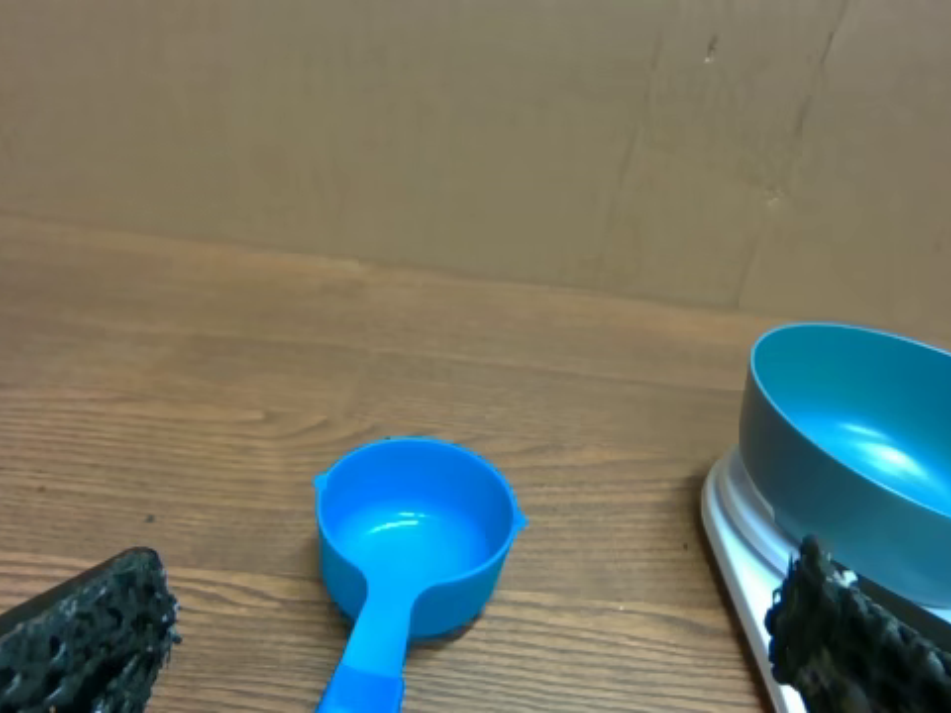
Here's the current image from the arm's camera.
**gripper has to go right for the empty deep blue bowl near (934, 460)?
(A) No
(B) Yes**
(B)

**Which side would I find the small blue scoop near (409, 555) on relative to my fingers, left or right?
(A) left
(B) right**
(A)

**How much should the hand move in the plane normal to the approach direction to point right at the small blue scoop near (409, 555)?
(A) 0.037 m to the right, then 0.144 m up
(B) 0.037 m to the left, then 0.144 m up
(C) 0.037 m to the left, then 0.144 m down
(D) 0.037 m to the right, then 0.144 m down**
(C)

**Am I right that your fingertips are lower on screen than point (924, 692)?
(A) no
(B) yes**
(A)

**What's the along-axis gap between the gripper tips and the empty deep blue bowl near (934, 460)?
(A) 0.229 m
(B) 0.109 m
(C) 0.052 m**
(A)

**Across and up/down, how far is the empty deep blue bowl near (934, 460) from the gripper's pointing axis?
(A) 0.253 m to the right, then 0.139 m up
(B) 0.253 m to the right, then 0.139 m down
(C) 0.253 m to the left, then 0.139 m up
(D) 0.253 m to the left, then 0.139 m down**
(B)

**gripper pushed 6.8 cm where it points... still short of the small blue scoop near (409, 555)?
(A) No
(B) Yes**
(B)

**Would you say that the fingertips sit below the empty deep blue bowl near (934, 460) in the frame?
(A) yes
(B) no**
(A)

